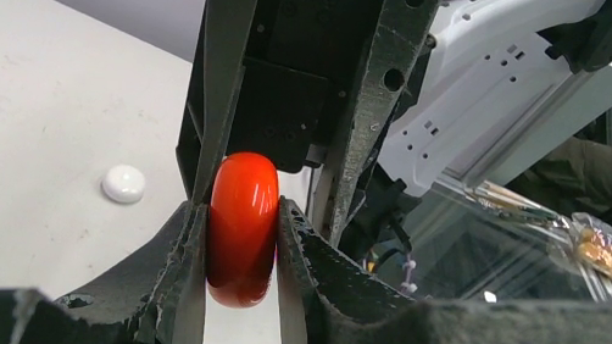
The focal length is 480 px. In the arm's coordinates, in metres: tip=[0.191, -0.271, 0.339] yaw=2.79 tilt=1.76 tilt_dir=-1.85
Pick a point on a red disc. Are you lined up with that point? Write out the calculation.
Red disc: at (241, 228)
Where the gripper would land if lowered vertically: (242, 211)
Gap right in the picture ≈ -0.004 m
Gap up in the picture ≈ -0.016 m
Picture right, in the arm's axes = (cos(yaw), sin(yaw)) = (cos(2.79), sin(2.79)) = (-0.939, 0.344)
Picture up, in the arm's axes = (-sin(yaw), cos(yaw)) = (-0.344, -0.939)
Move = gap right × picture right + gap up × picture up = -0.004 × (-0.939, 0.344) + (-0.016) × (-0.344, -0.939) = (0.009, 0.014) m
Goal = tip + move = (0.191, -0.271) + (0.009, 0.014) = (0.200, -0.257) m
Distance to move = √(0.009² + 0.014²) = 0.017 m
Lined up (within 0.02 m)? 0.017 < 0.02, so yes
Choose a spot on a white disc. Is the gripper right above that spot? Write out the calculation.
White disc: at (124, 183)
Where the gripper would land if lowered vertically: (242, 211)
Gap right in the picture ≈ -0.042 m
Gap up in the picture ≈ 0.294 m
Picture right, in the arm's axes = (cos(yaw), sin(yaw)) = (cos(2.79), sin(2.79)) = (-0.939, 0.344)
Picture up, in the arm's axes = (-sin(yaw), cos(yaw)) = (-0.344, -0.939)
Move = gap right × picture right + gap up × picture up = -0.042 × (-0.939, 0.344) + 0.294 × (-0.344, -0.939) = (-0.062, -0.291) m
Goal = tip + move = (0.191, -0.271) + (-0.062, -0.291) = (0.129, -0.562) m
Distance to move = √((-0.062)² + (-0.291)²) = 0.298 m
Lined up (within 0.02 m)? 0.298 ≥ 0.02, so no
